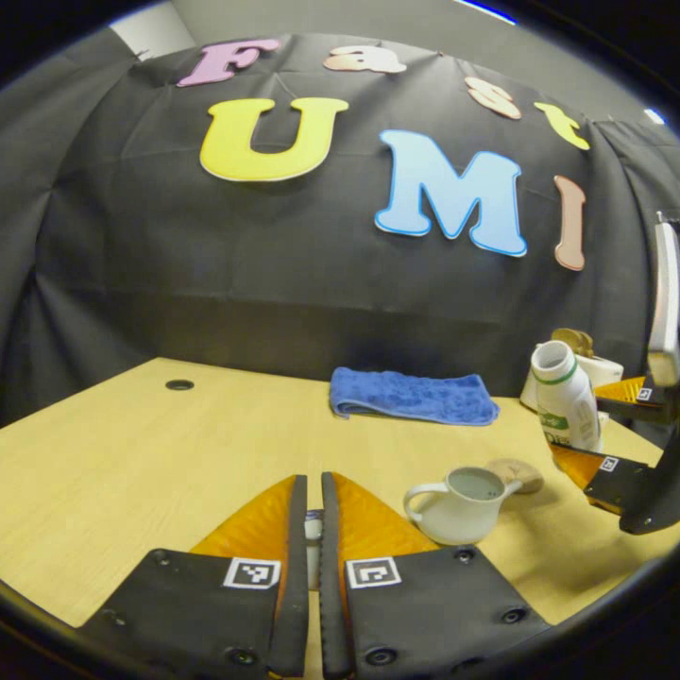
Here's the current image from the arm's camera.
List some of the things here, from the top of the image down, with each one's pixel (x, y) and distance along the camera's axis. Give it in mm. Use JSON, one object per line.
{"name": "yellow letter", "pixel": [227, 153], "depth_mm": 547}
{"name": "blue letter", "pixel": [489, 178], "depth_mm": 541}
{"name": "blue towel", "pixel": [466, 399], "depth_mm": 540}
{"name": "white ceramic mug", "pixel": [465, 510], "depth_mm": 190}

